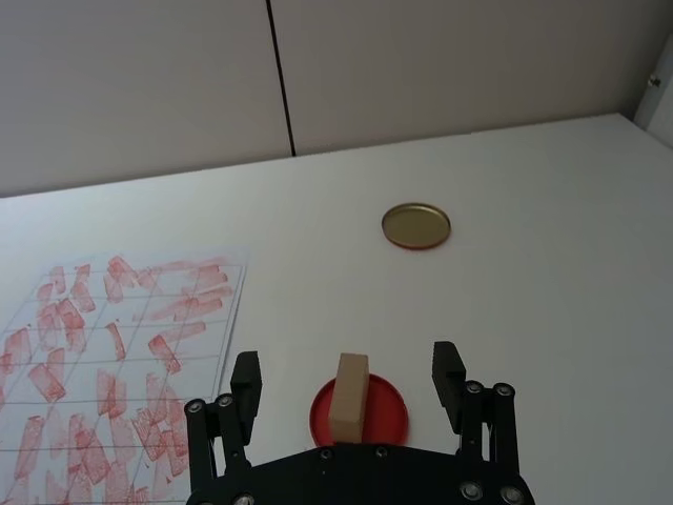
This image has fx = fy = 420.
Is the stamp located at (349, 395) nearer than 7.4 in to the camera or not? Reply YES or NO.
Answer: NO
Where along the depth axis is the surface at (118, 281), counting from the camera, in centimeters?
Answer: Maybe 38.5 cm.
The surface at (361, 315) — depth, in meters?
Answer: Around 0.337 m.
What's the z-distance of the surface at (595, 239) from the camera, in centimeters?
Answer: It's about 37.7 cm away.
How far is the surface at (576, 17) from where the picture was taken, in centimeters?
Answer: 44.9 cm, roughly.
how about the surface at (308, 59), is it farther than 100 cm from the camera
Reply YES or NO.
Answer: NO
